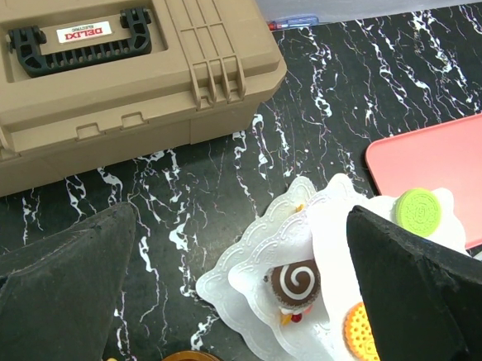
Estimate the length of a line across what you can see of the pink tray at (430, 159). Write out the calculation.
Physical size ≈ 22.3 cm
Edge pixels: (436, 125), (480, 244)
Size in the image = √((480 − 436)² + (244 − 125)²) = 127 px
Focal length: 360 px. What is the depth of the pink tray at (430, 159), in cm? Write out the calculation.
Distance = focal length × physical size ÷ size in the image = 360 × 22.3 ÷ 127 = 63.2 cm
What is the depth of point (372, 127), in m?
0.66
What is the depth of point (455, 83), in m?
0.72
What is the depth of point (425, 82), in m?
0.71
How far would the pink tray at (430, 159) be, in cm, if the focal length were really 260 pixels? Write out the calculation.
Distance = focal length × physical size ÷ size in the image = 260 × 22.3 ÷ 127 = 45.7 cm
